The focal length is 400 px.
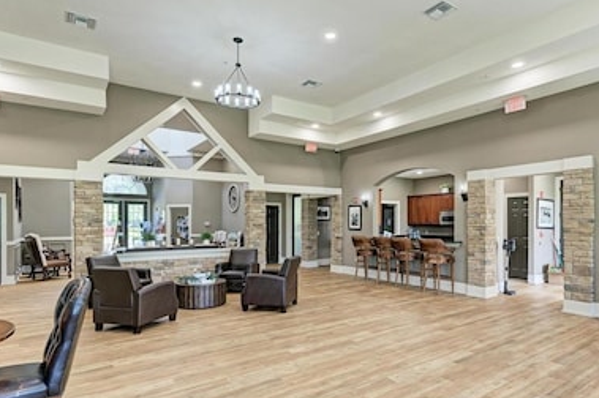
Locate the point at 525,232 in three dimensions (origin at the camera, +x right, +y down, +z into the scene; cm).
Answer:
(535, 82, 903)

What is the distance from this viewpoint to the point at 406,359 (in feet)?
13.0

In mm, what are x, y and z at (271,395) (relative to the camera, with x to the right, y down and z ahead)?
(-221, 1624, 3198)

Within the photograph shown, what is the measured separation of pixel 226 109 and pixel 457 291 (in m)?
6.39

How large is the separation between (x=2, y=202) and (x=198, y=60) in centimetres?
617

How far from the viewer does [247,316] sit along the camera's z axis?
5.87 meters

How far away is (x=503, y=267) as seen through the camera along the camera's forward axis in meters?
7.73

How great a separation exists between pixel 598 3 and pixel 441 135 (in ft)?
12.9

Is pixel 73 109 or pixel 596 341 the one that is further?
pixel 73 109

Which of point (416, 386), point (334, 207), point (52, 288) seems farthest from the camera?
point (334, 207)

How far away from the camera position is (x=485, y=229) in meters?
7.32

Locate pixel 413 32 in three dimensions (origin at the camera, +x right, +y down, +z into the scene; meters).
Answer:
(1.61, -2.30, 5.60)

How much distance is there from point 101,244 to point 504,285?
794 centimetres

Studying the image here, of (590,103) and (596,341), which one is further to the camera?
(590,103)

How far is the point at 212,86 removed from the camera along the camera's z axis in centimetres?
806

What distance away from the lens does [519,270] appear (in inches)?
364

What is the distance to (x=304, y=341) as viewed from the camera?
459 cm

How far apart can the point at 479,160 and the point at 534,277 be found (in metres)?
3.45

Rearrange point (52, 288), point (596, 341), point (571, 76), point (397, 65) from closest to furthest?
point (596, 341)
point (571, 76)
point (397, 65)
point (52, 288)

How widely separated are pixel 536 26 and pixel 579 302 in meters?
4.05

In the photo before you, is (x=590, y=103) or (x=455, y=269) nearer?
(x=590, y=103)

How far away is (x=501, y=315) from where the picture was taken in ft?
19.0

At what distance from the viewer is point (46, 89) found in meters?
7.00
